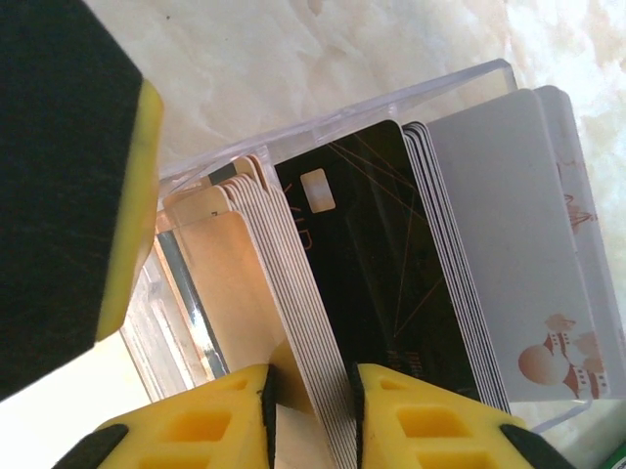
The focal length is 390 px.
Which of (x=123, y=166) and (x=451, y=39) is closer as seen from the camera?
(x=123, y=166)

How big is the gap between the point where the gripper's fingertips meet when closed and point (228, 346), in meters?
0.026

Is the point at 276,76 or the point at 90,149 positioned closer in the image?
the point at 90,149

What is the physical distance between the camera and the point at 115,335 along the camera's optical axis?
125 mm

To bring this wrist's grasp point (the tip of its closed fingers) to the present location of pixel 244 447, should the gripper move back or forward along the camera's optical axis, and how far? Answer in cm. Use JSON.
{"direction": "back", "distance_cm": 3.2}

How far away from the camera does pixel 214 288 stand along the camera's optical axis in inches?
3.85

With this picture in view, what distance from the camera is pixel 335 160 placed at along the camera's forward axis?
3.89 inches

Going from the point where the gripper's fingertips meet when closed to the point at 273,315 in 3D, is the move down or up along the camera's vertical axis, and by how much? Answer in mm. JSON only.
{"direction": "up", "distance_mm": 20}

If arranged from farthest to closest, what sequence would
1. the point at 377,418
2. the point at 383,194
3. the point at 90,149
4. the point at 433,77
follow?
the point at 433,77 → the point at 383,194 → the point at 377,418 → the point at 90,149

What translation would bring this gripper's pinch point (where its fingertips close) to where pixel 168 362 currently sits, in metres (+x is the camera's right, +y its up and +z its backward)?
(-0.050, -0.007, -0.037)

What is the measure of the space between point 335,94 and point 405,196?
7.6 centimetres

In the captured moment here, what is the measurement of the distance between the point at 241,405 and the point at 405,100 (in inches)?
5.36

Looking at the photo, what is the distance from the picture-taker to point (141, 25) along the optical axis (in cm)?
12.5

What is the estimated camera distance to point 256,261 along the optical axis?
0.077m

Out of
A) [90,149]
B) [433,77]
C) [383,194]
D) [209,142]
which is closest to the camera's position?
[90,149]

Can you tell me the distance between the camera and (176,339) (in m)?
0.131

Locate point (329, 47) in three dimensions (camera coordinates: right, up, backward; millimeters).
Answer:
(6, 74, -148)

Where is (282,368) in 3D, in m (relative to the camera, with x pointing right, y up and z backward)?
(-0.007, -0.028, -0.084)

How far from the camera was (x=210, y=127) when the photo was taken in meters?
0.134

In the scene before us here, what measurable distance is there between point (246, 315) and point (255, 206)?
0.027 metres

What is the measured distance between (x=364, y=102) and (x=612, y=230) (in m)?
0.164

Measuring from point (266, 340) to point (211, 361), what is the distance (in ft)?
0.196

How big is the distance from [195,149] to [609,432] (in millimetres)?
262

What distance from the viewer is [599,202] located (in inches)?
8.10

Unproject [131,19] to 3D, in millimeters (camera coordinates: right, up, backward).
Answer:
(-59, 72, -124)

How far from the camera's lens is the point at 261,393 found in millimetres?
77

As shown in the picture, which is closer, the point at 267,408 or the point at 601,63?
the point at 267,408
